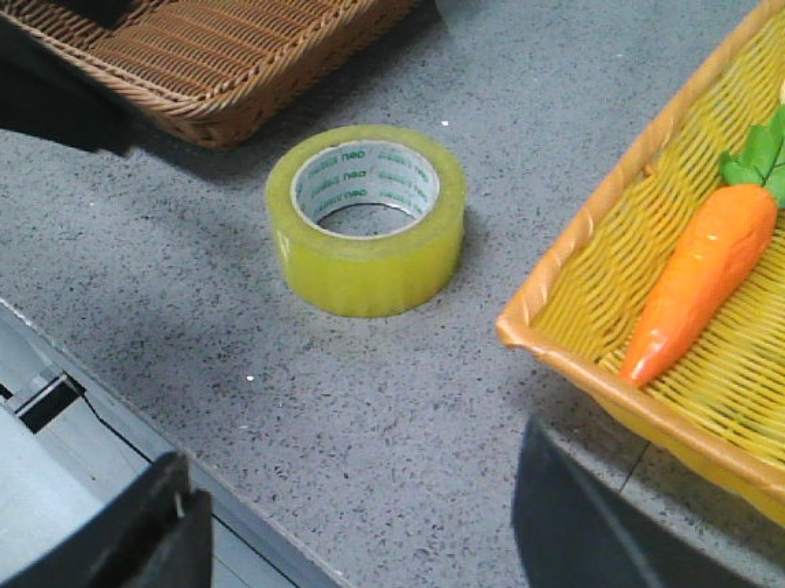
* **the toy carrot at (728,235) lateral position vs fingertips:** 18.8 cm right
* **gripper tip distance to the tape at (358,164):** 31.5 cm
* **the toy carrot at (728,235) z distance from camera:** 34.0 cm
